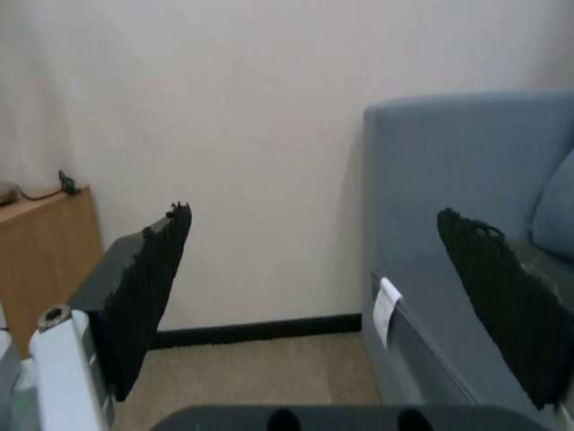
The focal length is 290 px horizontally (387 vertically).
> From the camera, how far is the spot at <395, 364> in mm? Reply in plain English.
Estimated at 554 mm.
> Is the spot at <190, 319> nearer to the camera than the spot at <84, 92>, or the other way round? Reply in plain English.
The spot at <84, 92>, I think.
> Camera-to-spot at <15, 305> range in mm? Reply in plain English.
About 610 mm from the camera.
